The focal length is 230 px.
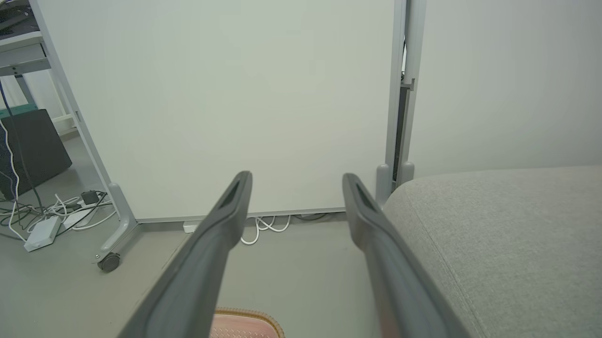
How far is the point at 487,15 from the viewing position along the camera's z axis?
0.55 m

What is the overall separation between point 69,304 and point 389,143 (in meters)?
1.10

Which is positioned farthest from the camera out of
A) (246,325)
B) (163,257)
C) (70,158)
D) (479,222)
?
(70,158)

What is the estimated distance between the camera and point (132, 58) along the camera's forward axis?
0.63 m

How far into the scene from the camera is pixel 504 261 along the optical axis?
0.25 m

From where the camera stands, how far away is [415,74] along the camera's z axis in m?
0.63

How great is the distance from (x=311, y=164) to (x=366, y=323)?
458mm

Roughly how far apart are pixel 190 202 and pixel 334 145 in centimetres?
56.1

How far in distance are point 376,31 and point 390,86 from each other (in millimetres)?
146

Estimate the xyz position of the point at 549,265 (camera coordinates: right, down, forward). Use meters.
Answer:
(0.269, 0.104, 0.229)

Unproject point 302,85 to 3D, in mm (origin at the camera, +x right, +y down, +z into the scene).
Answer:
(9, -234, 652)

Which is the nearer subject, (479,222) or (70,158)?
(479,222)

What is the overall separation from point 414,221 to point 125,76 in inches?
32.78

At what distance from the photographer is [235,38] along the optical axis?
606 mm

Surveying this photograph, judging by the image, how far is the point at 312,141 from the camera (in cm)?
72.5

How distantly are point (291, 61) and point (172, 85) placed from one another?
1.157ft

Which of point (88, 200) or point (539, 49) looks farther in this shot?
point (88, 200)

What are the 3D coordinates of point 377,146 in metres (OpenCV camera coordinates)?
(0.247, -0.067, 0.725)

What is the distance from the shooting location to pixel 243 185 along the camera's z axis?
9.5 centimetres

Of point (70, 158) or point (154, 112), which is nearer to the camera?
point (154, 112)

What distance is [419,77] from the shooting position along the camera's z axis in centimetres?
63.0

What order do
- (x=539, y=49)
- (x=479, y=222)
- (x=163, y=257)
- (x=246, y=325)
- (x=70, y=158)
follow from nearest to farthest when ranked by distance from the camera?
(x=479, y=222), (x=246, y=325), (x=539, y=49), (x=163, y=257), (x=70, y=158)

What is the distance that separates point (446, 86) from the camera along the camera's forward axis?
24.99 inches
